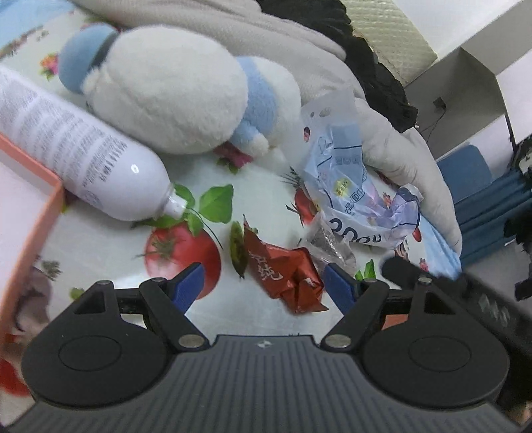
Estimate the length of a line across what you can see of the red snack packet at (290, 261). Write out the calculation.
True span: about 5.3 cm
Edges: (261, 283), (307, 249)
Span in the image = sqrt((307 - 261)^2 + (283 - 249)^2) = 57 px
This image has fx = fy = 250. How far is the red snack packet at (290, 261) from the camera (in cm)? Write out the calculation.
Distance from the camera = focal length * true span / span in the image = 250 * 5.3 / 57 = 23.2 cm
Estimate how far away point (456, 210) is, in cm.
187.0
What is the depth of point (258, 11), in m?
0.439
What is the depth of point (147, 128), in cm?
14.8
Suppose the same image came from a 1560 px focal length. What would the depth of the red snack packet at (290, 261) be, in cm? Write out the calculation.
Distance from the camera = focal length * true span / span in the image = 1560 * 5.3 / 57 = 145.1 cm
